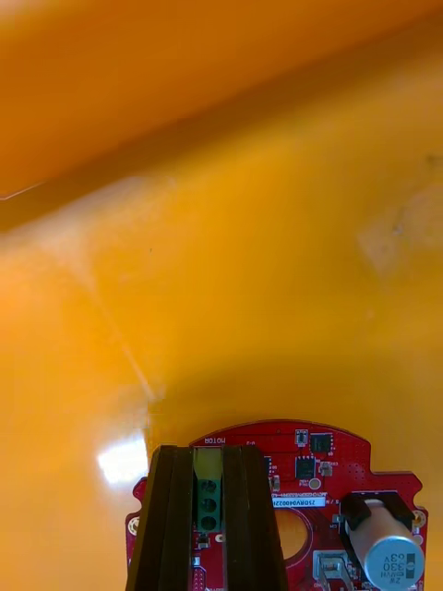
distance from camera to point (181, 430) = 12.5cm.
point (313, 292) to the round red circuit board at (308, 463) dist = 5.9cm.
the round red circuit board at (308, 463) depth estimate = 12.1cm.
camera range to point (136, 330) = 11.3cm.
